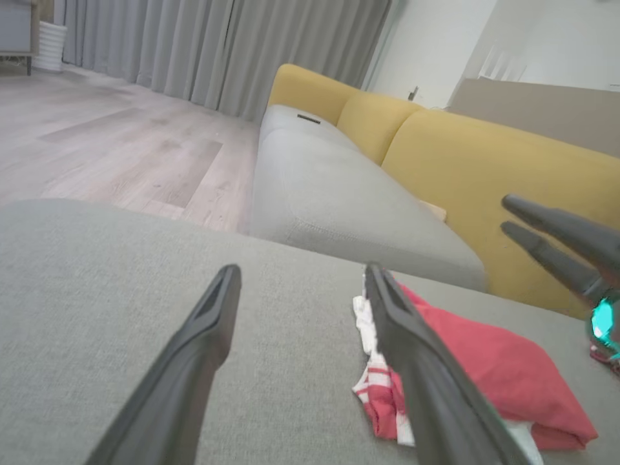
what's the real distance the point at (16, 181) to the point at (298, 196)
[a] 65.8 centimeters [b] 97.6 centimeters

[b] 97.6 centimeters

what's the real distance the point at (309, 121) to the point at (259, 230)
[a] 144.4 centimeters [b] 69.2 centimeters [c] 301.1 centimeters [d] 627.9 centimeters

[a] 144.4 centimeters

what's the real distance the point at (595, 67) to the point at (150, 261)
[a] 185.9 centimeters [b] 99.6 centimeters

[a] 185.9 centimeters

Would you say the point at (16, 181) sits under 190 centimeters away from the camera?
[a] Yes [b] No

[a] Yes

